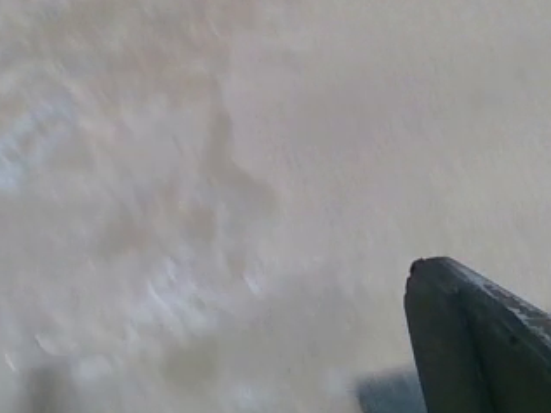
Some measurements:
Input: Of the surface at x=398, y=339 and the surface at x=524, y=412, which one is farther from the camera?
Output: surface at x=398, y=339
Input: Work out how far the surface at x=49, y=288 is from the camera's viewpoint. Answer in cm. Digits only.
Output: 18.2
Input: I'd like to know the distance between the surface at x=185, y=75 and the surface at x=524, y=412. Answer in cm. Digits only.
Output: 13.4
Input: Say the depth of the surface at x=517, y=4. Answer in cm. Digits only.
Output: 21.9
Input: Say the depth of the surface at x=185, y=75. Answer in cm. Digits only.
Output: 20.9
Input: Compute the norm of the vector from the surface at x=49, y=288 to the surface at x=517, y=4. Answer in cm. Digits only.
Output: 15.4
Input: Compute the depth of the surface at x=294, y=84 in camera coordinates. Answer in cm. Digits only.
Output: 20.8
